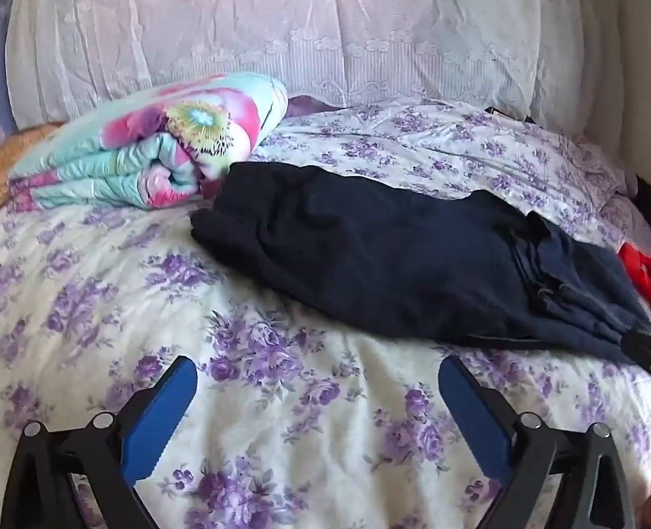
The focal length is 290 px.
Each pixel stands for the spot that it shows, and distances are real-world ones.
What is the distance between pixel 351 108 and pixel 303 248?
540 mm

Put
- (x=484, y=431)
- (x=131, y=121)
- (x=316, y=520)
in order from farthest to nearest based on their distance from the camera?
(x=131, y=121) → (x=316, y=520) → (x=484, y=431)

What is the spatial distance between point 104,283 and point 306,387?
157 millimetres

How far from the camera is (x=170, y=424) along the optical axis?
0.258 ft

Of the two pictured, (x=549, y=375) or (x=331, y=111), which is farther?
(x=331, y=111)

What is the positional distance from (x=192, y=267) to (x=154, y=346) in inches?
2.86

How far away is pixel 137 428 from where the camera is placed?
60 millimetres

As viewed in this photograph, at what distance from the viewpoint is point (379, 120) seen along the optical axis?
22.38 inches

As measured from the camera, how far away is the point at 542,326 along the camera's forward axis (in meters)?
0.20

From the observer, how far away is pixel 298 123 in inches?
22.72

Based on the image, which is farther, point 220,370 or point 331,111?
point 331,111

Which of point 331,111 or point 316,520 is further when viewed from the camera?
point 331,111

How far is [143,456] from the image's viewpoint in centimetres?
5.9

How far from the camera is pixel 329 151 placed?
1.672ft

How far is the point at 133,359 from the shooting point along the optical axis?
5.05 inches

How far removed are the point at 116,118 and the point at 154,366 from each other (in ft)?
0.97

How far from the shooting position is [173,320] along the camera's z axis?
15.8 centimetres

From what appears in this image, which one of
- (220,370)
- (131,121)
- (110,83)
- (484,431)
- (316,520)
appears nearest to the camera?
(484,431)

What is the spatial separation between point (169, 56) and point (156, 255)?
62.5 cm

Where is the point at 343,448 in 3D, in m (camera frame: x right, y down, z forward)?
(0.010, 0.096, 0.131)

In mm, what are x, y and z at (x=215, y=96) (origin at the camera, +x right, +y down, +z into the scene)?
(-130, -203, 291)

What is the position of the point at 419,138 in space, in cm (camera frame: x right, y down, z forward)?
(19.6, -26.2, 54.7)

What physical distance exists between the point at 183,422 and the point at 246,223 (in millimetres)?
147
